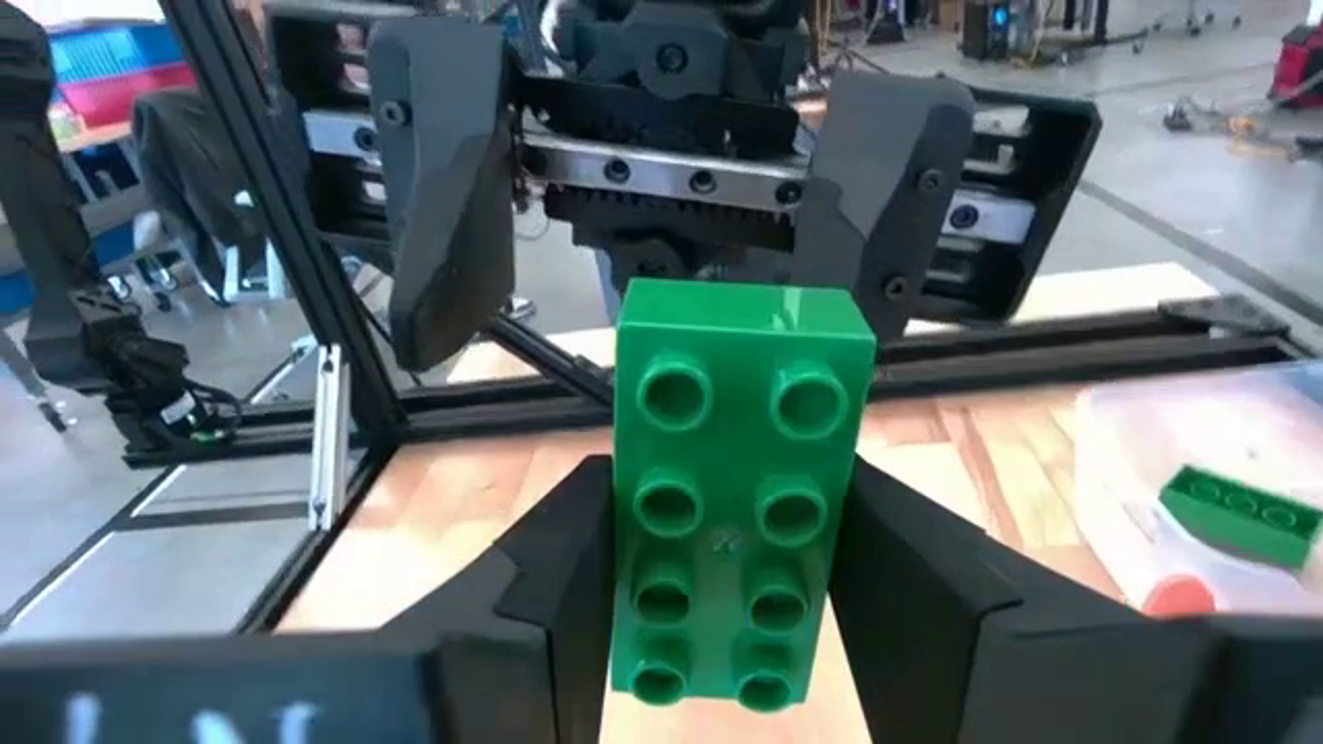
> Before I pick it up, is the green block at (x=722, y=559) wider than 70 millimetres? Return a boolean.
false
